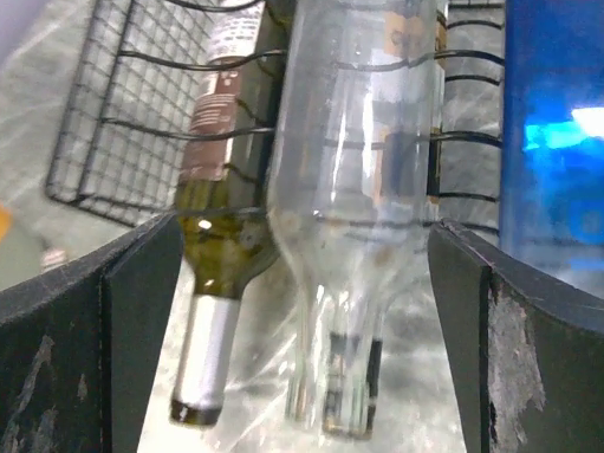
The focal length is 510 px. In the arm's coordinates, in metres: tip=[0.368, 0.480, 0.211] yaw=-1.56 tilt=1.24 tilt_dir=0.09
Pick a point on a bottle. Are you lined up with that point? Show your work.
Bottle: pixel (229, 251)
Spot straight below the gripper: (387, 301)
Error right in the image ≈ -0.083 m
Error up in the image ≈ 0.024 m
Image right, in the arm's axes = (cos(yaw), sin(yaw)) = (cos(-1.56), sin(-1.56)) = (0.011, -1.000)
Image up, in the arm's axes = (-sin(yaw), cos(yaw)) = (1.000, 0.011)
Move = error right × image right + error up × image up = -0.083 × (0.011, -1.000) + 0.024 × (1.000, 0.011) = (0.023, 0.083) m
Goal = tip + move = (0.368, 0.480) + (0.023, 0.083) = (0.391, 0.563) m
Distance to move = √(0.023² + 0.083²) = 0.086 m
Lined up (within 0.02 m)? 0.086 ≥ 0.02, so no
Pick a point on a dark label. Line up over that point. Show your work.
Dark label: pixel (213, 121)
Spot straight below the gripper: (387, 301)
Error right in the image ≈ -0.088 m
Error up in the image ≈ 0.096 m
Image right, in the arm's axes = (cos(yaw), sin(yaw)) = (cos(-1.56), sin(-1.56)) = (0.011, -1.000)
Image up, in the arm's axes = (-sin(yaw), cos(yaw)) = (1.000, 0.011)
Move = error right × image right + error up × image up = -0.088 × (0.011, -1.000) + 0.096 × (1.000, 0.011) = (0.095, 0.089) m
Goal = tip + move = (0.368, 0.480) + (0.095, 0.089) = (0.463, 0.569) m
Distance to move = √(0.095² + 0.089²) = 0.130 m
Lined up before the move (within 0.02 m)? 0.130 ≥ 0.02, so no
